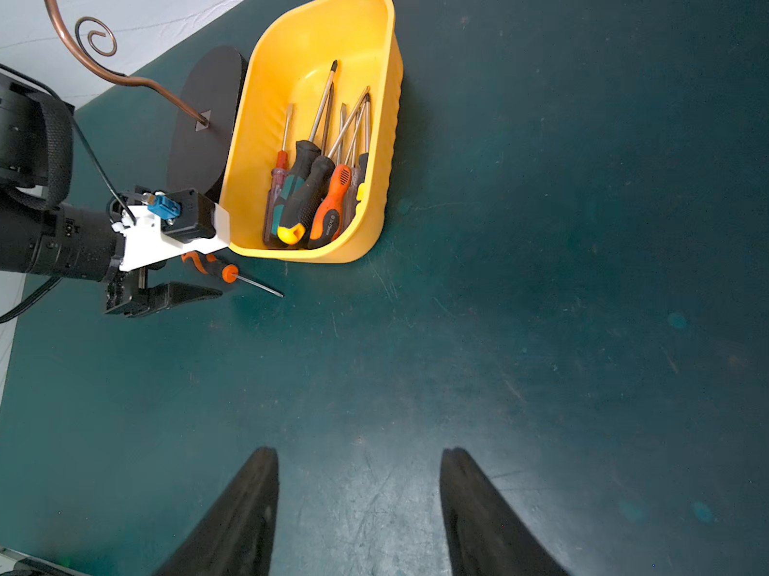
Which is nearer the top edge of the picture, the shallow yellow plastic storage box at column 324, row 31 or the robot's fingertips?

The shallow yellow plastic storage box at column 324, row 31.

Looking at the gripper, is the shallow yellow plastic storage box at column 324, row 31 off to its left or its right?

Left.

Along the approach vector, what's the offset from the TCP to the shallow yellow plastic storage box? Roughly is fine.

37 cm.

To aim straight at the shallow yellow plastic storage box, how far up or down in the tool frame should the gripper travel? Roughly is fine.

16 cm up.

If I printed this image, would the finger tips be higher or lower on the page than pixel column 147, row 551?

Higher.

